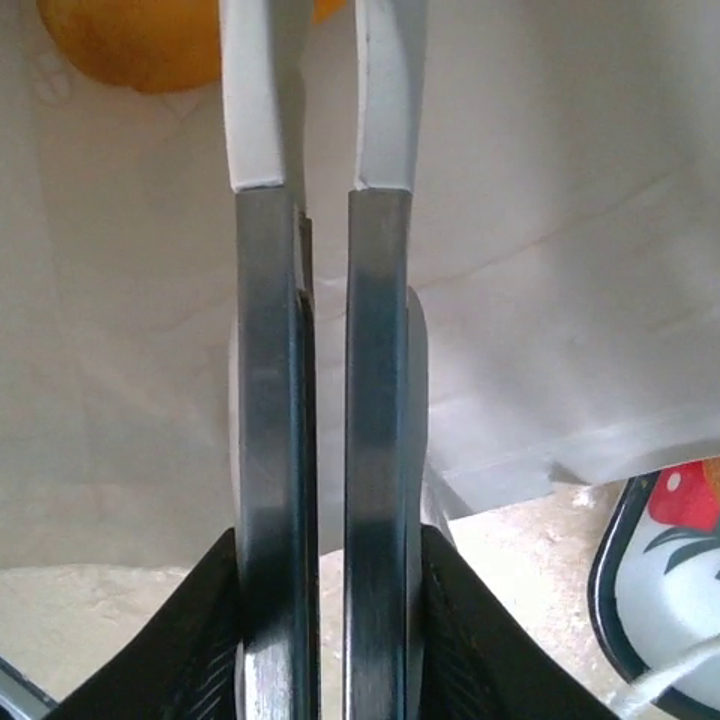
In the end effector's frame, what displacement reaches the strawberry-print tray @ column 692, row 615 in mm?
=> Shift 116 mm right, 86 mm down and 58 mm forward.
